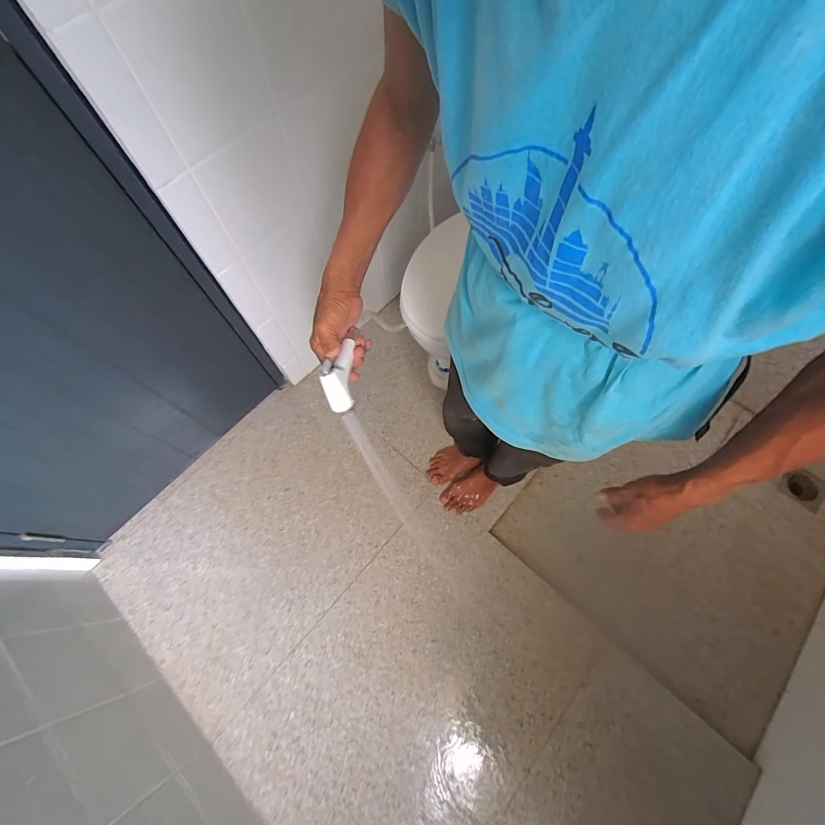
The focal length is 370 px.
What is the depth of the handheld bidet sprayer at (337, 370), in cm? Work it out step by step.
Edge pixels: (344, 338), (342, 414)
Physical size ≈ 10.6 cm
Size in pixels = √((344 - 342)² + (414 - 338)²) = 76 px
Distance = focal length × physical size / size in pixels = 370 × 10.6 / 76 = 51.6 cm
